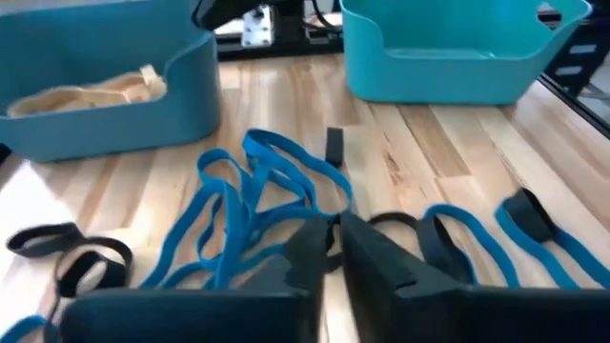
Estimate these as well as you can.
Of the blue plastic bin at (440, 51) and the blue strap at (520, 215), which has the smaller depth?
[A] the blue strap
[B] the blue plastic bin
A
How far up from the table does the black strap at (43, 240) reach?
1.9 cm.
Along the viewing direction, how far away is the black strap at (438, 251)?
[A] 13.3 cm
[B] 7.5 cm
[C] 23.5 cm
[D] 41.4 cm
C
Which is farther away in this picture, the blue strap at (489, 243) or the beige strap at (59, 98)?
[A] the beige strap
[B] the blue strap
A
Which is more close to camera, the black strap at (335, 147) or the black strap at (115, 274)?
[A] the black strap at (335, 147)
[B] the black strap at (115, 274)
B
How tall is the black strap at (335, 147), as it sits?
1.7 cm.
